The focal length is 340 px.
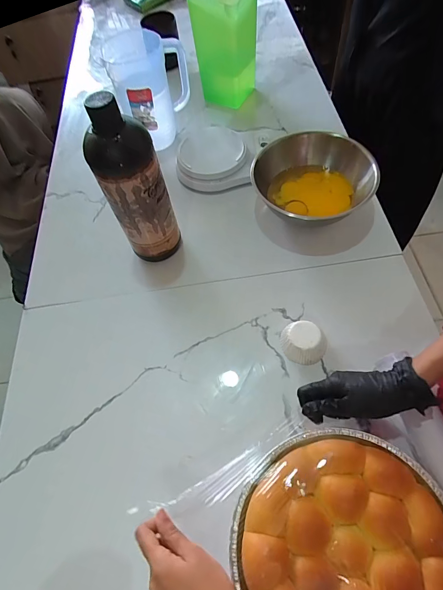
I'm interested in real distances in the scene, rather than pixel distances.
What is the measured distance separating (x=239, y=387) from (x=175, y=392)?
0.09m

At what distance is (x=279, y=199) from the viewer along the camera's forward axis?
1.910ft

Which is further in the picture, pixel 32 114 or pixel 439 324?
pixel 439 324

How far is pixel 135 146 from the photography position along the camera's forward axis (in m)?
0.40

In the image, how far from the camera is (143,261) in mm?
556

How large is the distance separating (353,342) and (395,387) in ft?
0.38

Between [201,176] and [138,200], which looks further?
[201,176]

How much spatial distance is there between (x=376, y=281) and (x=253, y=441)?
0.954 ft

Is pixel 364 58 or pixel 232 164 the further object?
pixel 364 58

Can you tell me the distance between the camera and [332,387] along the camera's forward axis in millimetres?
381

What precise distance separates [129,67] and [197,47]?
8.23 inches

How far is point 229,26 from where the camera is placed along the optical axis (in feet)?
2.07

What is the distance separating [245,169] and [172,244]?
0.20 m

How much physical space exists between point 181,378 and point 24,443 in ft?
0.71

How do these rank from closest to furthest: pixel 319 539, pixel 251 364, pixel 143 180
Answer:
pixel 319 539 < pixel 143 180 < pixel 251 364

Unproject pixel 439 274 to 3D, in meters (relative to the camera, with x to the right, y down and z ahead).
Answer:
(0.998, -0.093, 1.562)

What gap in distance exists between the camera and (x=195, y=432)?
42.8 cm

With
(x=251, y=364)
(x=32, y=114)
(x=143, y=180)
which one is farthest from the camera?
(x=32, y=114)

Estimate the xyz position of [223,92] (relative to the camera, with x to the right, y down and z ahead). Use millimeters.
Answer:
(5, -432, 731)

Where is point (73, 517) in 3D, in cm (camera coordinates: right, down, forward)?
(-17.0, 25.6, 39.3)

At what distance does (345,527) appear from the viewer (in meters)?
0.34

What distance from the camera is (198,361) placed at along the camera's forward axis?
1.547ft

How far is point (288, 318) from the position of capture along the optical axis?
19.44 inches
